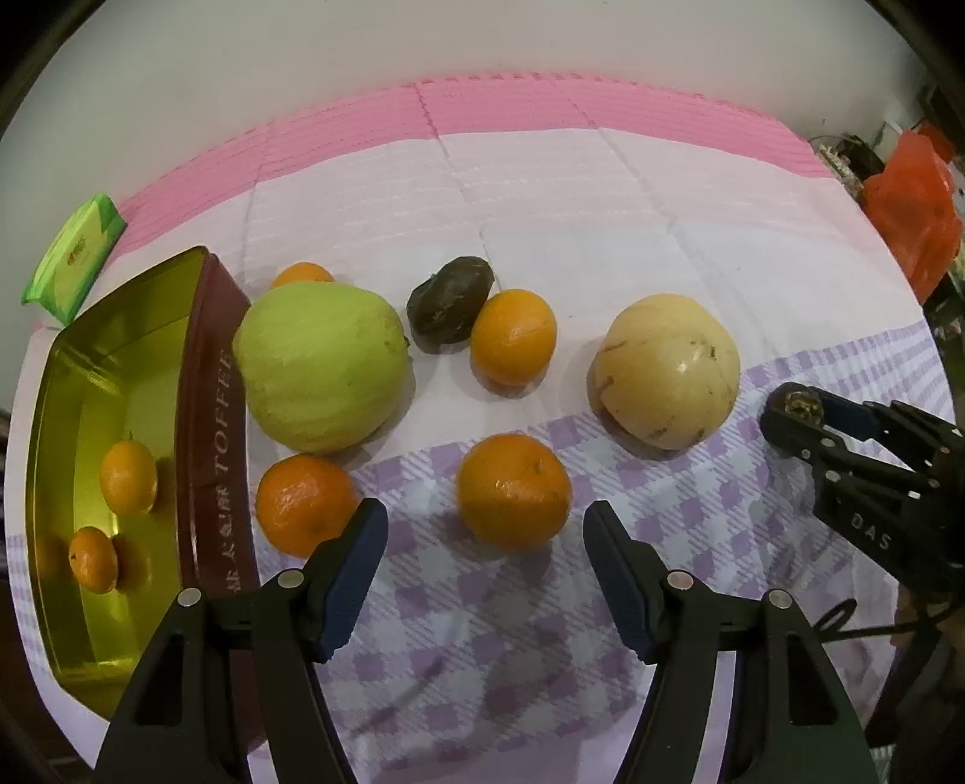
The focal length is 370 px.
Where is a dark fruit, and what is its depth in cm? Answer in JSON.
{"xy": [449, 310], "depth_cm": 14.5}
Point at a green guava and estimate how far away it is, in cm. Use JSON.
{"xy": [319, 365], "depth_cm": 10.5}
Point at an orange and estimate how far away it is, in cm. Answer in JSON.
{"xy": [513, 492], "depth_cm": 11.6}
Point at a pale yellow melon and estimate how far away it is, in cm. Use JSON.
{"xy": [666, 371], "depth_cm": 11.9}
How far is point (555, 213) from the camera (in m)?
0.21
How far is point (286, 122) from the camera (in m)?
0.26
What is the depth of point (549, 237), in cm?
19.9
